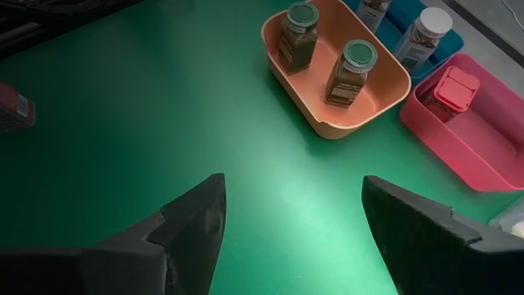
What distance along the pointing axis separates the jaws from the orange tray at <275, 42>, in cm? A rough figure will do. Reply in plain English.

Measured along the approach axis, the fingertips are short of the orange tray at <275, 42> by 38 centimetres.

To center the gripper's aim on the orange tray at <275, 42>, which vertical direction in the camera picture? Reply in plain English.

As shown by the wrist cam, the gripper reaches the orange tray at <275, 42> in aim by moving up.

